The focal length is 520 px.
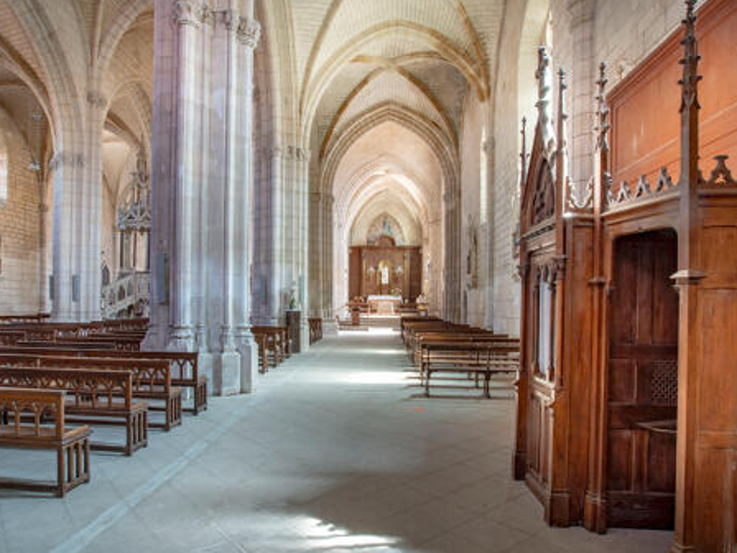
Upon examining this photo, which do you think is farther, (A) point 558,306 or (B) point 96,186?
(B) point 96,186

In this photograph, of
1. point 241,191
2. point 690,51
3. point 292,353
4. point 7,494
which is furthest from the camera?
point 292,353

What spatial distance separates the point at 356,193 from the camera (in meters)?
44.8

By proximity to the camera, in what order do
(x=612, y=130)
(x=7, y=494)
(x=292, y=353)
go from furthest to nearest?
(x=292, y=353) > (x=612, y=130) > (x=7, y=494)

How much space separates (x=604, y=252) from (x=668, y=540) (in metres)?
2.05

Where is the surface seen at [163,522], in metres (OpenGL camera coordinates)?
(-1.48, -1.77, -3.62)

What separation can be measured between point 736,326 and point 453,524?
2231 mm

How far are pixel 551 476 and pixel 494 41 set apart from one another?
53.7 ft

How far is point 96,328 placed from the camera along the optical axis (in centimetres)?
1418

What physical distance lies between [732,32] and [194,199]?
772cm

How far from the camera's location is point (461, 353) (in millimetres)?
10657

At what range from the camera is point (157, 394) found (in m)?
6.41

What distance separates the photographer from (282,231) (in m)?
16.8

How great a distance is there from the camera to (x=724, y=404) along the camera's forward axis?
126 inches

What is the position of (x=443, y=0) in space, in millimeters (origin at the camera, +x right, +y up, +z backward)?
(2449, 9177, -17525)

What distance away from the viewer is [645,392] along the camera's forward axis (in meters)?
4.13

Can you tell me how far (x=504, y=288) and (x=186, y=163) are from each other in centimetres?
984

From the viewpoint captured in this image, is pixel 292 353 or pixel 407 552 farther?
pixel 292 353

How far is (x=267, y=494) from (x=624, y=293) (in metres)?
3.30

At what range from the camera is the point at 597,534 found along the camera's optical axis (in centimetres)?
383

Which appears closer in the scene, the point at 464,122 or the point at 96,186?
the point at 96,186

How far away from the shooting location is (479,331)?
13554 millimetres

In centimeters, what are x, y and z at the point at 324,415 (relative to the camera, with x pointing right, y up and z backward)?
(-64, -199, -736)
